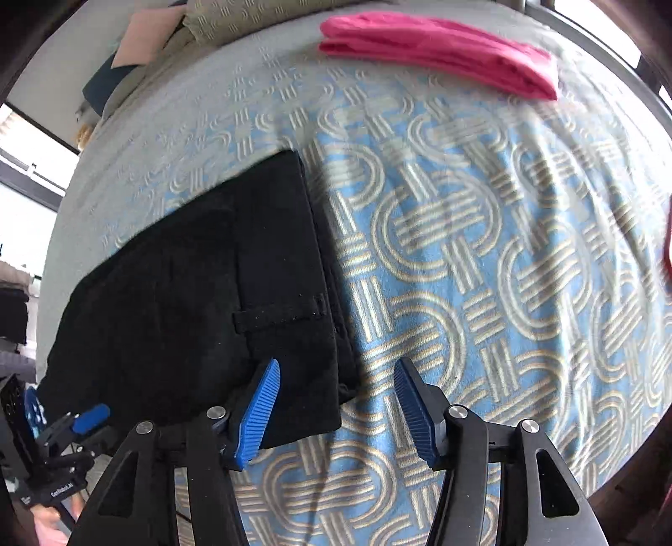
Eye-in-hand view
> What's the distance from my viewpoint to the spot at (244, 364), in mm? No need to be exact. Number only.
142
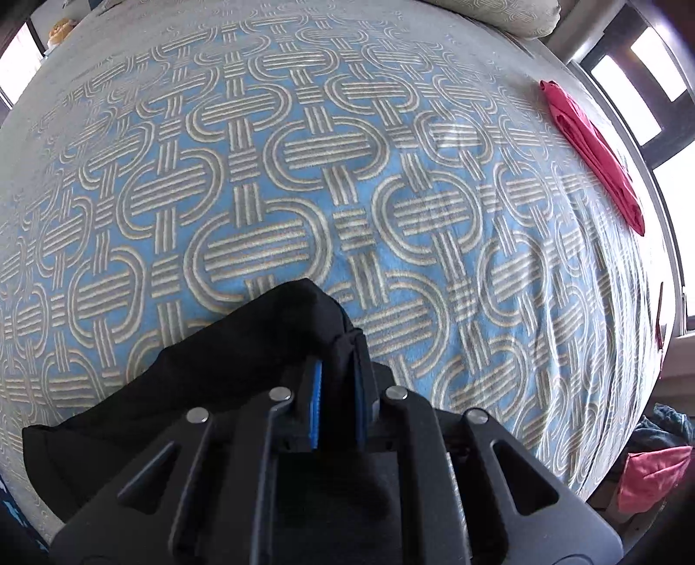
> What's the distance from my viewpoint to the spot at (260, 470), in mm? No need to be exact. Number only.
42
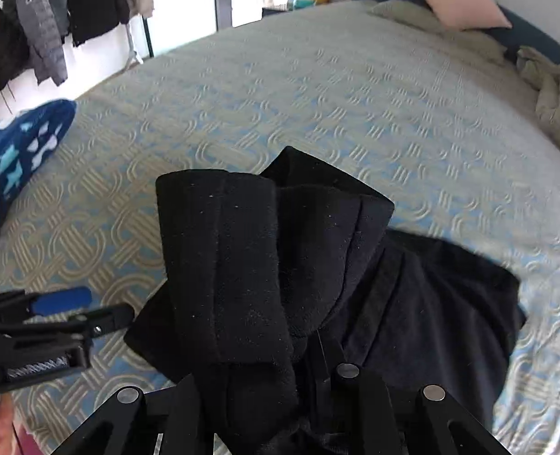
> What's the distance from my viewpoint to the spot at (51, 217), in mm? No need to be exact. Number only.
266
